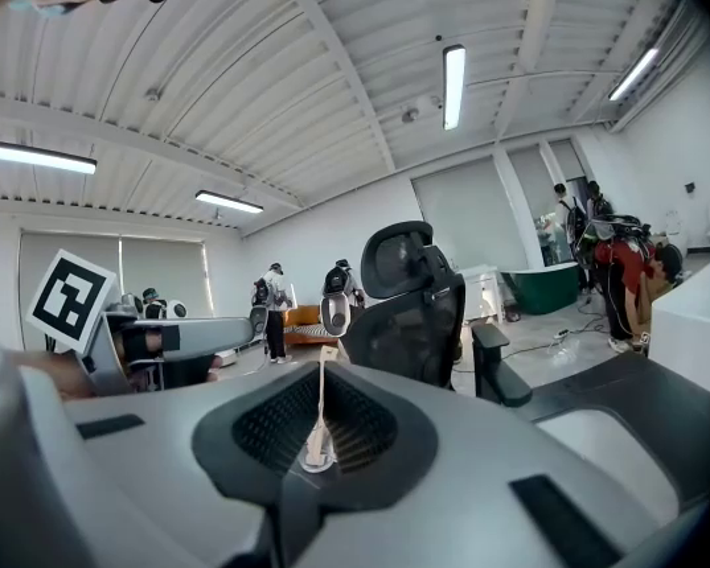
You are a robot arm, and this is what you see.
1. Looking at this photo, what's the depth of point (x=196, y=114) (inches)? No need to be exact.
44 in
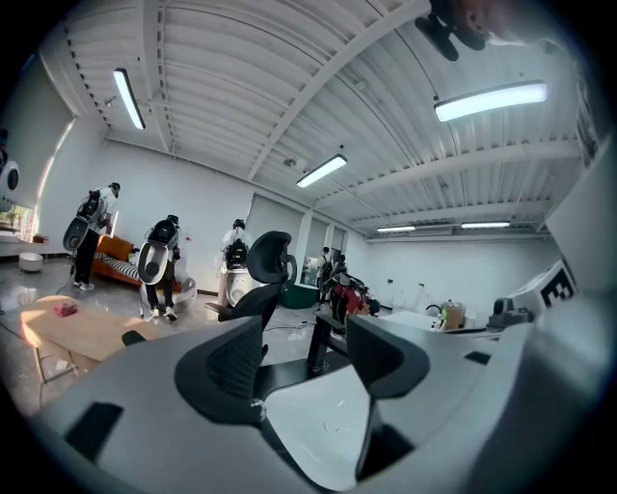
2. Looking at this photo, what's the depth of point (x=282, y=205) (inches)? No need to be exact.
149 in
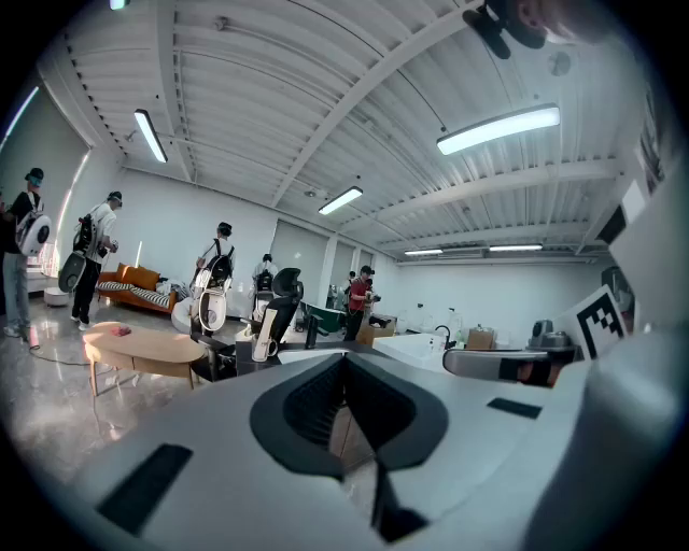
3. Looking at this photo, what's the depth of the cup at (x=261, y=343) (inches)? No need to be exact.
23 in
